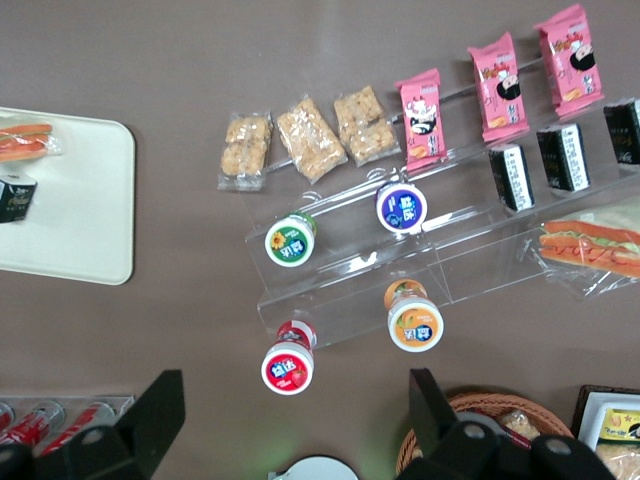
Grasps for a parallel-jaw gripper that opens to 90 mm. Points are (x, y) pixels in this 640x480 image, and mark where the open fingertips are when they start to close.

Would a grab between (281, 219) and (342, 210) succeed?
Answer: No

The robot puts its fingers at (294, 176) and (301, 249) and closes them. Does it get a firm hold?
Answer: No

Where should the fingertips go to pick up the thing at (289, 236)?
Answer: [[267, 219], [318, 255]]

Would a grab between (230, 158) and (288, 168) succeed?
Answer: No

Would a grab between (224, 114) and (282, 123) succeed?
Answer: No

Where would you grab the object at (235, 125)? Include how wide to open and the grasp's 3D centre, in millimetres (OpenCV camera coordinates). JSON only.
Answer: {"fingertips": [[217, 151], [275, 152]], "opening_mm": 87, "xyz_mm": [-115, -132, 570]}

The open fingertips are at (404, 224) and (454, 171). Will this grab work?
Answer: No

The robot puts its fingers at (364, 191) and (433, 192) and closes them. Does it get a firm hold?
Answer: Yes

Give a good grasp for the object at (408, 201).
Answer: [[375, 228], [421, 181]]

